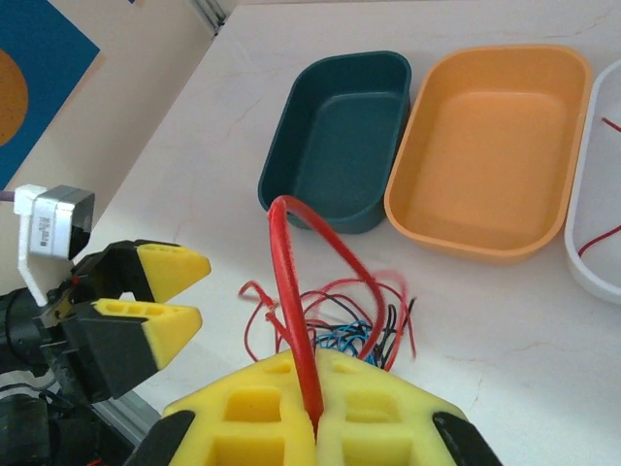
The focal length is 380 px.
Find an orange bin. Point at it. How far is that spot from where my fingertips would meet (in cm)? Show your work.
Where the fingertips would meet: at (314, 369), depth ≈ 9.4 cm
Orange bin: at (481, 177), depth ≈ 43.4 cm
Forward = object depth - fingertip depth = 43.4 - 9.4 = 34.0 cm
Right of the fingertips ≈ 19.6 cm
Down from the fingertips ≈ -9.7 cm
Distance = √(forward² + right² + down²) = √(34.0² + 19.6² + (-9.7)²) = 40.4 cm
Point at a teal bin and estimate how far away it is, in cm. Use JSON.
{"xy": [337, 138], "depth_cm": 54.0}
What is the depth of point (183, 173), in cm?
64.5
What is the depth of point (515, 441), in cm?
33.1
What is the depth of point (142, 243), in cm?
33.6
